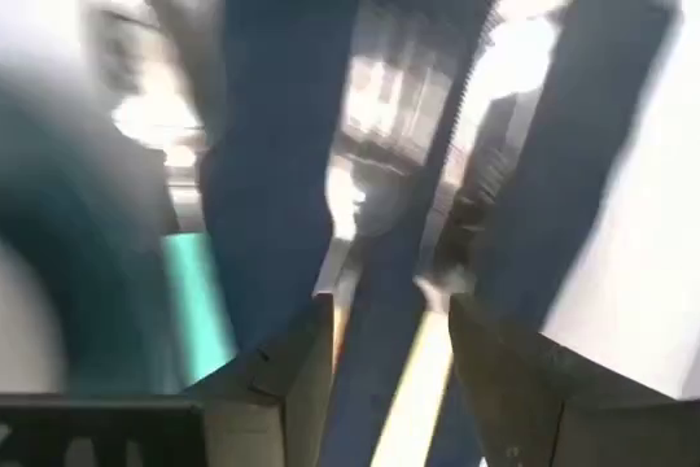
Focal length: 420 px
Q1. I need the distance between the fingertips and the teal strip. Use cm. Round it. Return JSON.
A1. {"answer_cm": 8}

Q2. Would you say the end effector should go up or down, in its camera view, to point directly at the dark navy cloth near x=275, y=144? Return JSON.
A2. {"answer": "up"}

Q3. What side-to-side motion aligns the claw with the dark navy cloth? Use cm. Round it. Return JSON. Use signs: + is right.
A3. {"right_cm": -3}

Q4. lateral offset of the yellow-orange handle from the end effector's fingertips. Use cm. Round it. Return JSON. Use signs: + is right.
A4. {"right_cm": 1}

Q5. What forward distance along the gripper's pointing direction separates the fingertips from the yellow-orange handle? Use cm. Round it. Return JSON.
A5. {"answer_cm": 2}

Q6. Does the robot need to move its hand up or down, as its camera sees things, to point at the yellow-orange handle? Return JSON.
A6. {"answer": "down"}

